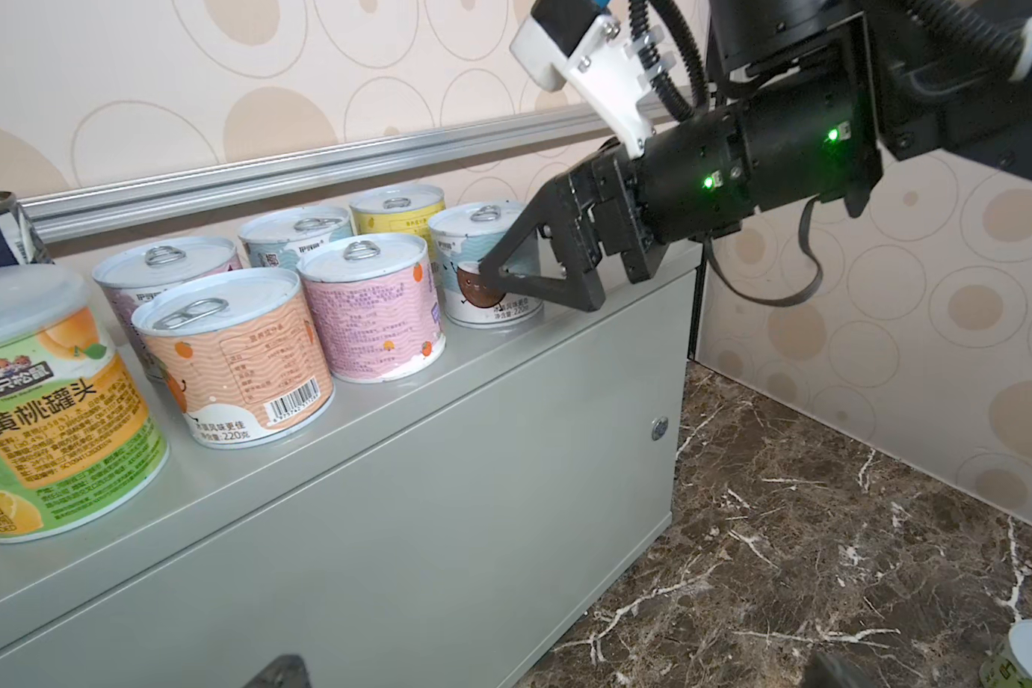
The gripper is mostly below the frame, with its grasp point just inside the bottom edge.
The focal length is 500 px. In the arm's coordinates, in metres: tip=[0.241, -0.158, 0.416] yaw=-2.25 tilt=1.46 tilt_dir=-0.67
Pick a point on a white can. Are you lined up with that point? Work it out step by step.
White can: at (148, 270)
Spot straight below the gripper: below the image
Offset right in the image: about -0.241 m
Offset up in the image: about 0.238 m
Image right, in the arm's axes = (cos(yaw), sin(yaw)) = (cos(-2.25), sin(-2.25)) = (-0.628, -0.778)
Image up, in the arm's axes = (-sin(yaw), cos(yaw)) = (0.778, -0.628)
Move = offset right * image right + offset up * image up = -0.241 * (-0.628, -0.778) + 0.238 * (0.778, -0.628) = (0.337, 0.038) m
Target = tip + move = (0.241, -0.158) + (0.337, 0.038) = (0.578, -0.120) m
Length of the move = sqrt(0.337^2 + 0.038^2) = 0.339 m
Lined up (within 0.02 m)? 0.339 >= 0.02, so no
